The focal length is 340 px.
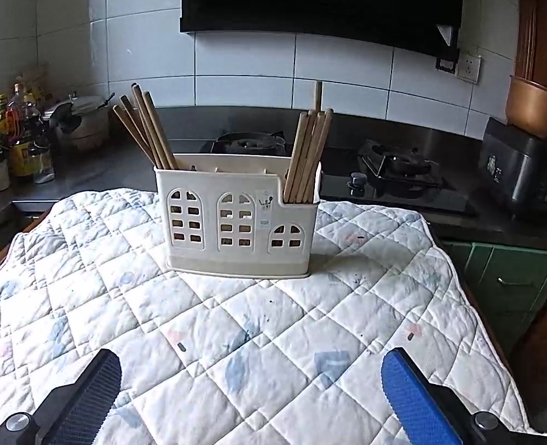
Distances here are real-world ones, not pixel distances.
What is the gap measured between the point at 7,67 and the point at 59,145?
404mm

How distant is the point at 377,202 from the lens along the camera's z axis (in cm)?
75.3

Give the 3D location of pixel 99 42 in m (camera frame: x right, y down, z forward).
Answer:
(-0.611, -0.680, 0.986)

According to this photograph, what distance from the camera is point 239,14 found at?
906mm

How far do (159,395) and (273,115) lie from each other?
99.8cm

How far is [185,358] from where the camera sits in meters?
0.31

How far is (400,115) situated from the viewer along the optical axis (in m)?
1.11

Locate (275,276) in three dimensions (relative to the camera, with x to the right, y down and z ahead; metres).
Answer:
(0.002, 0.071, 0.441)

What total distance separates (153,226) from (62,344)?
10.83 inches

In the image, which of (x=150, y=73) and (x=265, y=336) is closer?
(x=265, y=336)

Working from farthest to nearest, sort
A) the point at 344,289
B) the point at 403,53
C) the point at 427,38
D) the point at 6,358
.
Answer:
the point at 403,53, the point at 427,38, the point at 344,289, the point at 6,358

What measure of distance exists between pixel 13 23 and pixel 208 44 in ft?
2.48

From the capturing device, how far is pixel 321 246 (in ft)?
1.70

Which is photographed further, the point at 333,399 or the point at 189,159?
the point at 189,159

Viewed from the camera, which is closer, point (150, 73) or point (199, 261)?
point (199, 261)

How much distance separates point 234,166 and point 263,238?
102 mm

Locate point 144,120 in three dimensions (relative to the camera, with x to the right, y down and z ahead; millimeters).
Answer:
(-138, -115, 339)

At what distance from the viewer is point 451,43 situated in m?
0.91

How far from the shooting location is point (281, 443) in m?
0.24

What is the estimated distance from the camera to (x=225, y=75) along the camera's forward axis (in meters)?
1.06

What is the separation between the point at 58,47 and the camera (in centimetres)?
97.9

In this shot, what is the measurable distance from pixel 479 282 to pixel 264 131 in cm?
82.1

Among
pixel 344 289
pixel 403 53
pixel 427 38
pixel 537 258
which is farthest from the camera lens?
pixel 403 53
